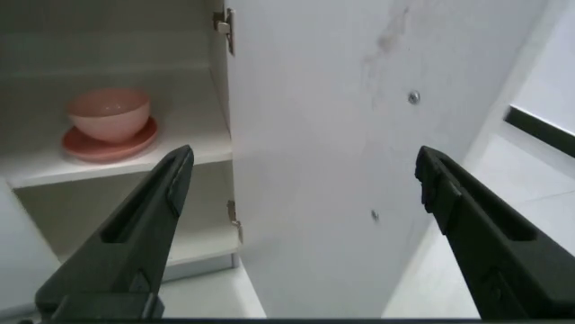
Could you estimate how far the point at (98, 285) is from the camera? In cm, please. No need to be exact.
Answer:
6
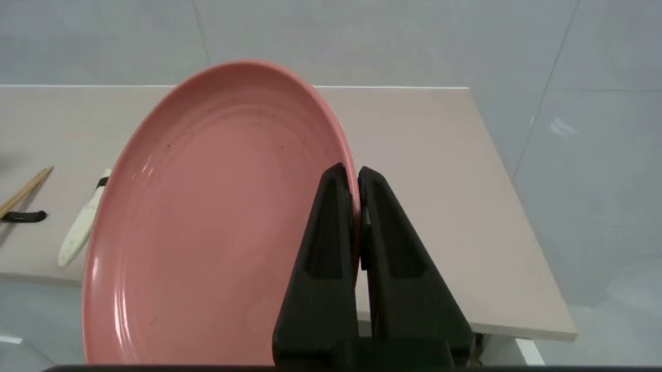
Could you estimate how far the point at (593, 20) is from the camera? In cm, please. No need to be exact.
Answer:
63
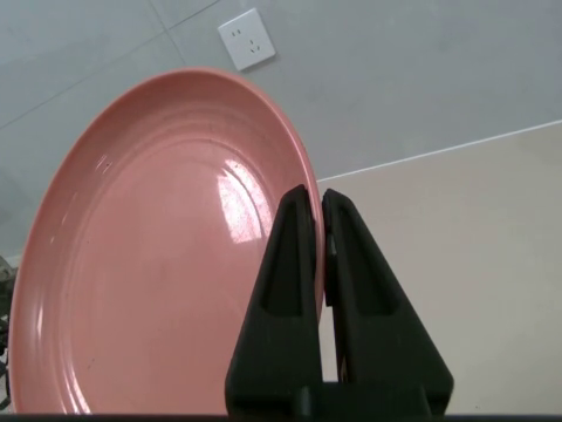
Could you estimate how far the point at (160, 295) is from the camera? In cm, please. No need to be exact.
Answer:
16
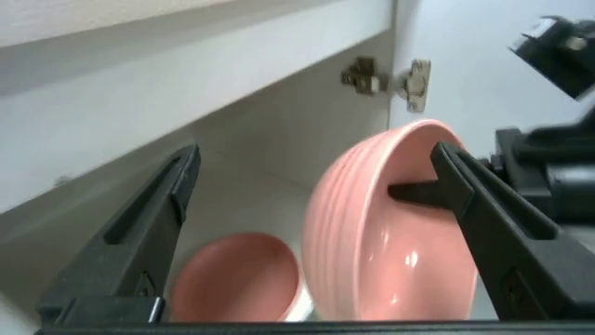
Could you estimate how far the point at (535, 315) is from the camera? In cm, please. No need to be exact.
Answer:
7
